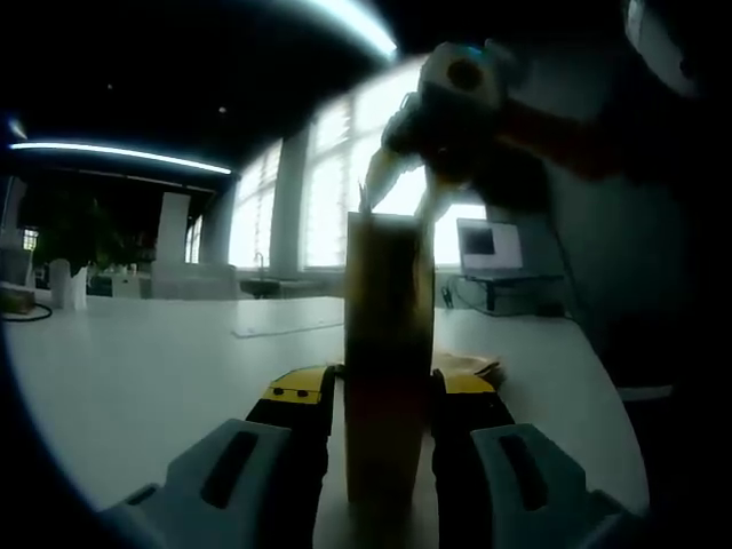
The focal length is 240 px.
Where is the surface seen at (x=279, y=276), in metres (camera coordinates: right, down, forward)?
(-1.036, 0.115, 2.586)

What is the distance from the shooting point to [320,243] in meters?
2.181

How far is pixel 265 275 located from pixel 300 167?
1355mm

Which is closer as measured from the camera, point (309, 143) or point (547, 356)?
point (547, 356)

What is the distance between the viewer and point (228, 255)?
12.217ft

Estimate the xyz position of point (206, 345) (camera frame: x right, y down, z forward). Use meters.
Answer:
(-0.285, 0.138, 0.329)

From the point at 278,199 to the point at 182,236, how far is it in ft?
10.227

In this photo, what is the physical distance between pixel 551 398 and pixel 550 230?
1118 mm

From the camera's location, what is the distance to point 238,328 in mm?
481

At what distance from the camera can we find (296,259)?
7.863ft

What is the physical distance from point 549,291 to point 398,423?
48.10 inches

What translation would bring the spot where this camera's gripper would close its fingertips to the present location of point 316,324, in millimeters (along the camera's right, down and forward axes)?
(-146, 105, 497)

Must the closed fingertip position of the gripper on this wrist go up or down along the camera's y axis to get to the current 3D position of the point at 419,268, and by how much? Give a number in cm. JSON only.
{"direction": "up", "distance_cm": 5.0}

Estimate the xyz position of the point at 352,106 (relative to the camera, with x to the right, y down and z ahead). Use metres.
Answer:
(-0.191, -1.606, 2.063)

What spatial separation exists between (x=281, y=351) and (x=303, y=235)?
210.0cm

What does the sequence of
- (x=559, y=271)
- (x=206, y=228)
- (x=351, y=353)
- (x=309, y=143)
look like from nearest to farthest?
(x=351, y=353)
(x=559, y=271)
(x=309, y=143)
(x=206, y=228)

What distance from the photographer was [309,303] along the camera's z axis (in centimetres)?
104.9

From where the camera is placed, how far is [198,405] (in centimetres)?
15.6

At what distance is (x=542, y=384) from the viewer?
0.214 meters

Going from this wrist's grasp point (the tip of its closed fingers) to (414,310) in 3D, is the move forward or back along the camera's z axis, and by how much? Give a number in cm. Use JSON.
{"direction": "back", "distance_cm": 2.7}

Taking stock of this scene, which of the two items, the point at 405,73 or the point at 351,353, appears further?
the point at 405,73

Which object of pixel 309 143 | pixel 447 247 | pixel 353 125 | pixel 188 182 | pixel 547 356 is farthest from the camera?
pixel 188 182

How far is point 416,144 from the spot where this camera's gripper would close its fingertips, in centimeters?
16.9

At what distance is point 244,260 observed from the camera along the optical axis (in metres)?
3.294

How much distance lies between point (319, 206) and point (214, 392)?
2.196 meters

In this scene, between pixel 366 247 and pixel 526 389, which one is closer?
pixel 366 247

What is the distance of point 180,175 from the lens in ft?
11.004
